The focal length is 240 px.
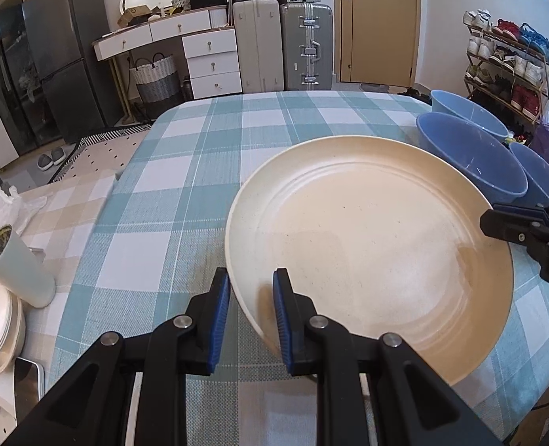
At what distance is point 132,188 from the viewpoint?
359 millimetres

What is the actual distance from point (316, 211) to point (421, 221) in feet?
0.351

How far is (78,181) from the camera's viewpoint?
56.5 cm

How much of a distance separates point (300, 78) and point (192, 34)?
1.043m

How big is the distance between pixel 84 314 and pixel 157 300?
4.14 inches

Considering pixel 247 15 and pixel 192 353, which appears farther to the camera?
pixel 247 15

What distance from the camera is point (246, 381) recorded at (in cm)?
17.9

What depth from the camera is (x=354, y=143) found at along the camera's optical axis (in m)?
0.227

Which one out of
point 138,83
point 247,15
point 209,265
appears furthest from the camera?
point 138,83

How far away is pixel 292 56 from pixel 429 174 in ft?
6.766

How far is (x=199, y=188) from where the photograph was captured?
13.83 inches

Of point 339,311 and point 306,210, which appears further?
point 306,210

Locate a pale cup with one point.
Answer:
(17, 268)

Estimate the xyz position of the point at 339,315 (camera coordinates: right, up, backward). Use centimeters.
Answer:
(4.7, -6.7, -16.1)

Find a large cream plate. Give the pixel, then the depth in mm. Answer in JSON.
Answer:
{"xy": [369, 248], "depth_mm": 199}

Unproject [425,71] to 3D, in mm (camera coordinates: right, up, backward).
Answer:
(2193, 2047, -2375)

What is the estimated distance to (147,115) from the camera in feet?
6.374

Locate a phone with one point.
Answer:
(27, 379)

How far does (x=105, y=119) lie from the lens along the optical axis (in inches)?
69.50

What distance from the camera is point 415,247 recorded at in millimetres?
196
